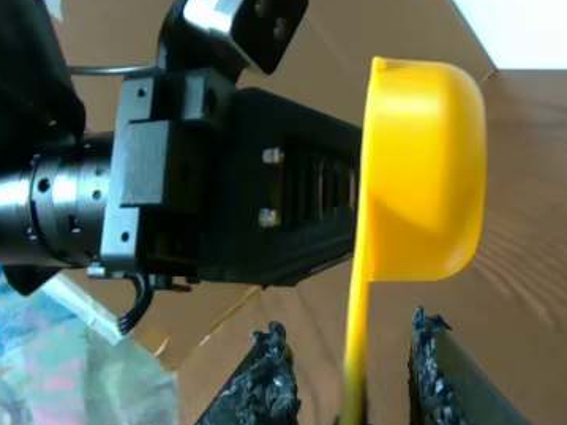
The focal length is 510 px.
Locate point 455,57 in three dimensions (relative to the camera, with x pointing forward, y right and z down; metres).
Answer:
(0.889, 0.312, -0.280)

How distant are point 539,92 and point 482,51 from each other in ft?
0.626

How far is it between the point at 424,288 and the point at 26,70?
508 mm

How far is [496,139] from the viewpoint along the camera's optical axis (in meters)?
0.729

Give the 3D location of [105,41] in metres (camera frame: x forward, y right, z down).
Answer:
(0.777, -0.264, -0.255)

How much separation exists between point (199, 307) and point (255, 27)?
0.779 meters

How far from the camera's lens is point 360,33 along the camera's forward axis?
84.7cm

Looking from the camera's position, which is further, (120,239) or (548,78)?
(548,78)

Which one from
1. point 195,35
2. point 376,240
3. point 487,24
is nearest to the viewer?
point 376,240

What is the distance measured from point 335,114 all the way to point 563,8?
1.254 feet

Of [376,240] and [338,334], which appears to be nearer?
[376,240]

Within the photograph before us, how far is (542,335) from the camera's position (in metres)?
0.441

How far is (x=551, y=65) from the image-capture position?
76.0cm

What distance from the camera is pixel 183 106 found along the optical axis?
163 mm

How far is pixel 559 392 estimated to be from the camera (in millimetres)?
394

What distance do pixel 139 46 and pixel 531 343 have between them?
0.669 metres

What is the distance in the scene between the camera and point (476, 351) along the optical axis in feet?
1.586

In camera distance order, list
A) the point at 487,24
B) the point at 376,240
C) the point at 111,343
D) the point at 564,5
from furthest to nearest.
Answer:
the point at 111,343 → the point at 487,24 → the point at 564,5 → the point at 376,240

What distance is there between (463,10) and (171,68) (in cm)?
81.4

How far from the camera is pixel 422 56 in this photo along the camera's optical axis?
87.7cm

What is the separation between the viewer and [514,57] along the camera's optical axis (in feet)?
2.743

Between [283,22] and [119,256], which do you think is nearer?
[119,256]

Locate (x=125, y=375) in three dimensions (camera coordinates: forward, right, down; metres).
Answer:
(0.937, -0.272, 0.283)
